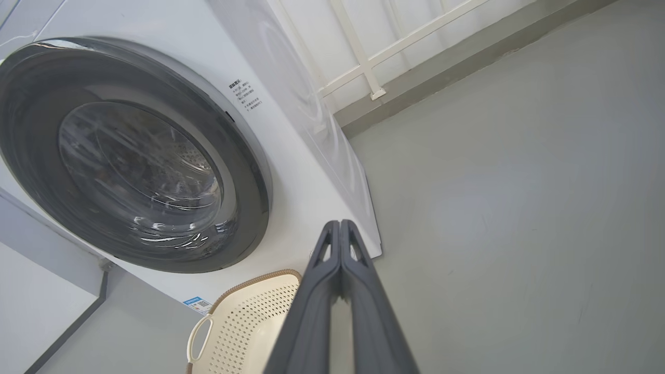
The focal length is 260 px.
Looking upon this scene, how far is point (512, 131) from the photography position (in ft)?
2.267

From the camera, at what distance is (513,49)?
1017mm

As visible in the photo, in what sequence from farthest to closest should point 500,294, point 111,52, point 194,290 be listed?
point 194,290, point 500,294, point 111,52

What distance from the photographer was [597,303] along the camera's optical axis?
341 mm

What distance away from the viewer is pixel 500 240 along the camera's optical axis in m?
0.485

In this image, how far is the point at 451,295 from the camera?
46.1cm

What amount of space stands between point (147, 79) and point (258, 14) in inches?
10.29

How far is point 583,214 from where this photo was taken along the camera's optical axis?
1.431 ft

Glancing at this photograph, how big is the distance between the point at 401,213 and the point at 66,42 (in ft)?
2.270

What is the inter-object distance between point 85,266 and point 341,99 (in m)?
1.702

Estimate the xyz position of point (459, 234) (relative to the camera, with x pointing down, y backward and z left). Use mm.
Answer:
(101, -546, -277)

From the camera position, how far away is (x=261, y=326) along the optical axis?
65.0cm

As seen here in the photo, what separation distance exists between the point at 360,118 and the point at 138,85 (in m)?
0.924

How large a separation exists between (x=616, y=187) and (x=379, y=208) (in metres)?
0.490

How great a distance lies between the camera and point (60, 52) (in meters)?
0.301

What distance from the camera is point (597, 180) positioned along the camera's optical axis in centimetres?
46.6

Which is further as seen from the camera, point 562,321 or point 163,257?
point 163,257

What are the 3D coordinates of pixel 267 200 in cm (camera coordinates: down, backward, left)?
(2.3, -43.2, 10.5)

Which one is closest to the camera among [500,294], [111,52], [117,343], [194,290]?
[111,52]

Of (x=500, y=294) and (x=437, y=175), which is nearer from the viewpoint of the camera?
(x=500, y=294)

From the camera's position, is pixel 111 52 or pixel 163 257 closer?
pixel 111 52

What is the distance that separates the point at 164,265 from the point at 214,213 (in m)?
0.183

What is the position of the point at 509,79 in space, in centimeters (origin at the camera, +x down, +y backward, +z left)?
(-38.4, -89.0, -64.0)
